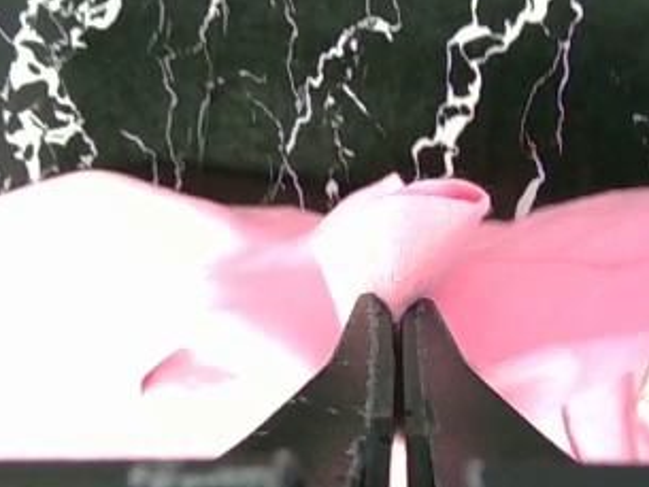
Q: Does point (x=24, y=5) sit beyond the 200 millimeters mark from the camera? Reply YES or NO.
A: YES
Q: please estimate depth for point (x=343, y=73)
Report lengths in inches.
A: 15.6 inches
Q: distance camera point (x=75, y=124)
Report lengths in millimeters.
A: 436 millimeters
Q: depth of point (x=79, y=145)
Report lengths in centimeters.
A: 43.7 centimeters
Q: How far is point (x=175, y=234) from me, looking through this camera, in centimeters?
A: 41.4 centimeters
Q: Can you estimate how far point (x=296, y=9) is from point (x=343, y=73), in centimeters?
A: 3.9 centimeters
